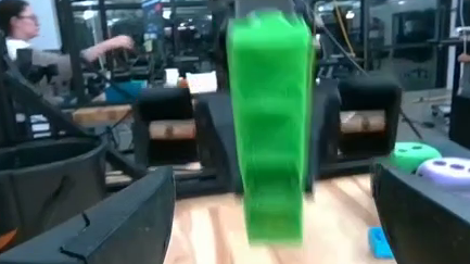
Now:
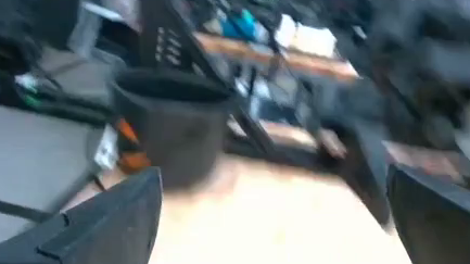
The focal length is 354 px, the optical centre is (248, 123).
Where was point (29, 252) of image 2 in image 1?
on the gripper
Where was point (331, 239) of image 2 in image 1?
[231, 246]
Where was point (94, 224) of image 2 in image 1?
on the gripper
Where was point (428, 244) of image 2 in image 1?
on the gripper
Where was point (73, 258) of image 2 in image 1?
on the gripper
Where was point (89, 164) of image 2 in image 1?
out of view
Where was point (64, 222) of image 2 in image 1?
on the gripper
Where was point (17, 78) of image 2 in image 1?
out of view
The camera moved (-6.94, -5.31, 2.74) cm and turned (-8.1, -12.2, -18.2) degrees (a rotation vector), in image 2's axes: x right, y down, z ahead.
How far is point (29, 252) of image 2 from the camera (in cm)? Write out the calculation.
Match in image 1: it moves with the camera, so can't triangulate
Depth ≈ 5.9 cm
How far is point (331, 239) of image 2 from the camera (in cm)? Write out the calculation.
Match in image 1: (231, 246)
Lens distortion: small
With the camera's turn undone = (231, 246) rotated by (8.1, 12.2, 18.2) degrees = (276, 194)
Shift in x = 276 − 331 = -55 px
Pixels from centre = 276 − 248 = 28 px
Depth = (focal length × move right − pixels from centre × move ahead) / shift = (354 × (-6.94) − 28 × 2.74) / (-55) = (-2456.76 − 76.72) / (-55) = -2533.48 / (-55) = 46.1 cm
